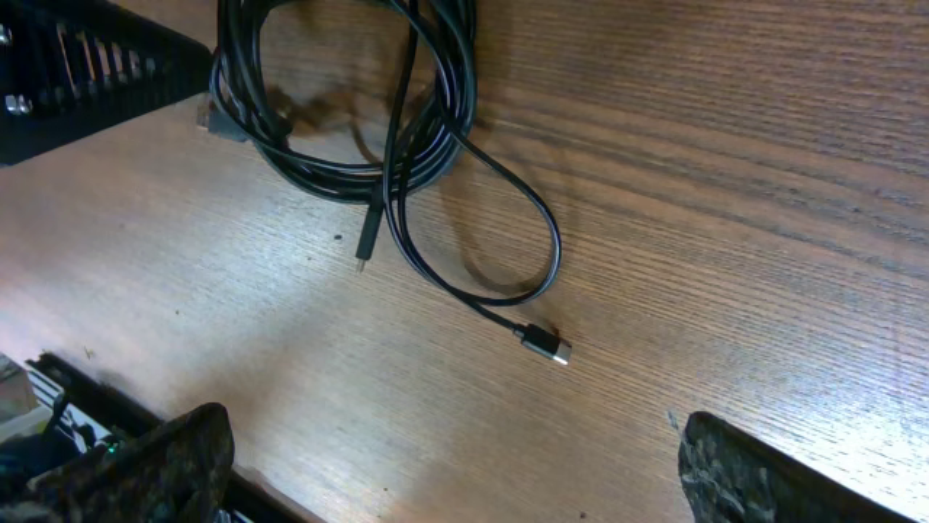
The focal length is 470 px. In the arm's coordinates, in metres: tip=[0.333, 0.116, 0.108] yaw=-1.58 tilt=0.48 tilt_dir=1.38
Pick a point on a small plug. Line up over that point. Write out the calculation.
Small plug: pixel (540, 340)
Going straight down, the gripper lands at: (593, 258)
Offset right in the image ~ -0.019 m
Offset up in the image ~ -0.041 m
Image right, in the arm's axes = (cos(yaw), sin(yaw)) = (cos(-1.58), sin(-1.58)) = (-0.009, -1.000)
Image up, in the arm's axes = (-sin(yaw), cos(yaw)) = (1.000, -0.009)
Move = offset right * image right + offset up * image up = -0.019 * (-0.009, -1.000) + (-0.041) * (1.000, -0.009) = (-0.041, 0.019) m
Goal = tip + move = (0.333, 0.116) + (-0.041, 0.019) = (0.292, 0.135) m
Length of the move = sqrt((-0.041)**2 + 0.019**2) = 0.045 m
Lined up to begin with (within 0.02 m)? 0.045 >= 0.02, so no
